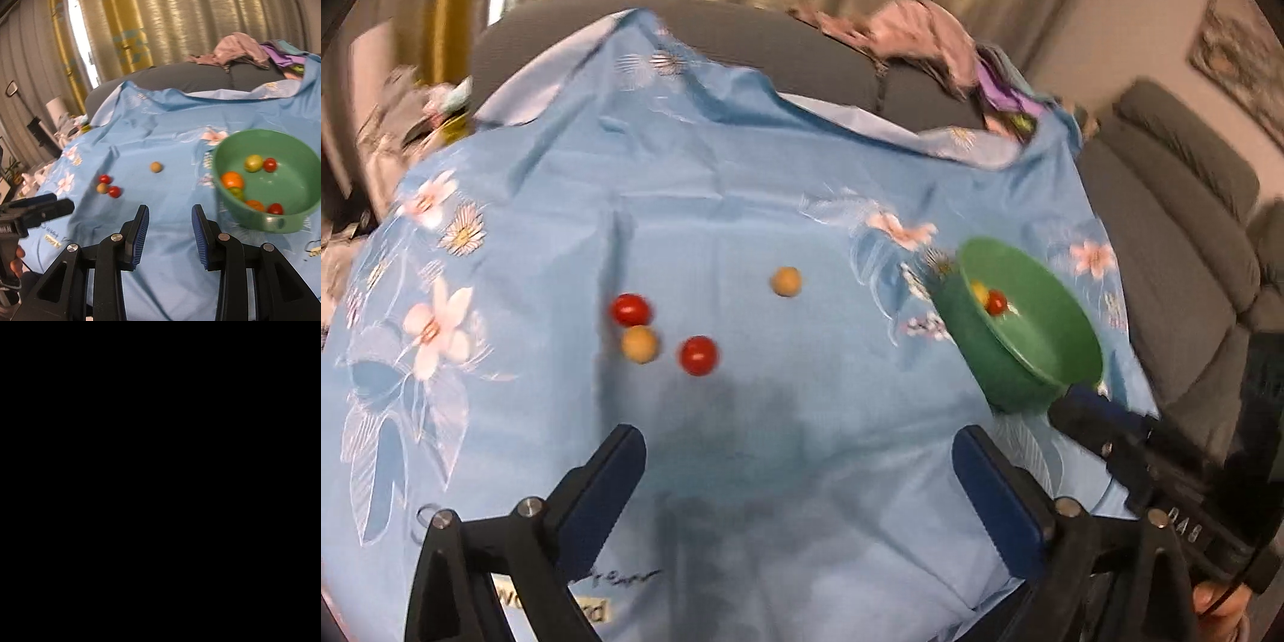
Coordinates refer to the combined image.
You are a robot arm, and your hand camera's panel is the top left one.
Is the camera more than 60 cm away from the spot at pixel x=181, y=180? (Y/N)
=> N
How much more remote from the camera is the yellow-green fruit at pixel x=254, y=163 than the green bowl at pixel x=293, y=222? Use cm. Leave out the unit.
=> 15.2
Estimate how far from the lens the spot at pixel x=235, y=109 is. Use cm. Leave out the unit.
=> 51.0
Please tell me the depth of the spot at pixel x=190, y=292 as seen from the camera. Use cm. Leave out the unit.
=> 14.2
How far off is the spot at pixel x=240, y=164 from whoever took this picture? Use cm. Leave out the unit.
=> 28.6
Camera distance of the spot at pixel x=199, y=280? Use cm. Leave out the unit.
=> 15.0
